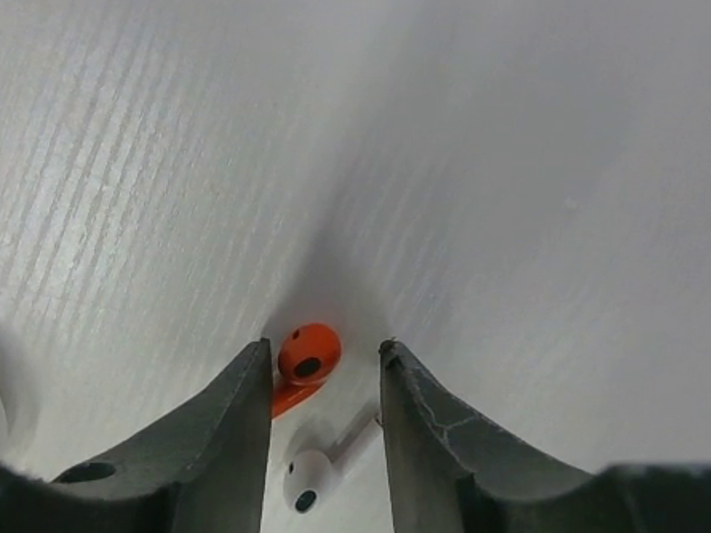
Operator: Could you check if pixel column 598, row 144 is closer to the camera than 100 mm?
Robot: Nope
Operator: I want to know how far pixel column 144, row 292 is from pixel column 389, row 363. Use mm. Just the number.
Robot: 60
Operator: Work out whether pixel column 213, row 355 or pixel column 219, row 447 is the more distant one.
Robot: pixel column 213, row 355
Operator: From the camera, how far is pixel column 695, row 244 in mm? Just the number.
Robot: 149
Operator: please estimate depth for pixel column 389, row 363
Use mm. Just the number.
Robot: 128
